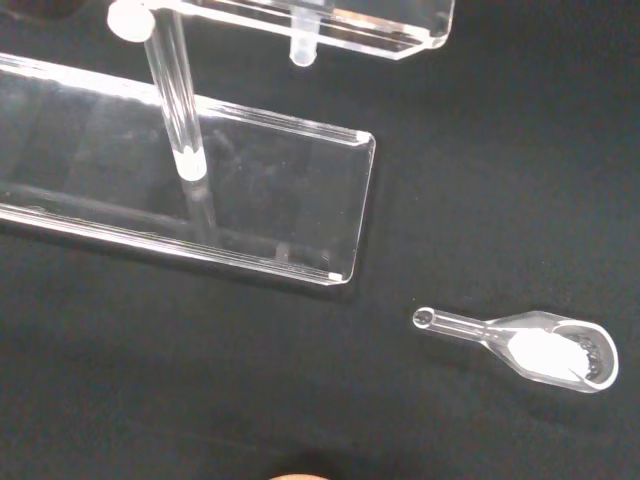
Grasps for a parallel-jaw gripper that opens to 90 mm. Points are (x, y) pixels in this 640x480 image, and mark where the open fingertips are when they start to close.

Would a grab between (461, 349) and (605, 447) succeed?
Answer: No

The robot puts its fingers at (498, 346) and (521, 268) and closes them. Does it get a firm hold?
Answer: No

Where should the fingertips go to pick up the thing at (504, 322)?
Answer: [[540, 377], [566, 301]]

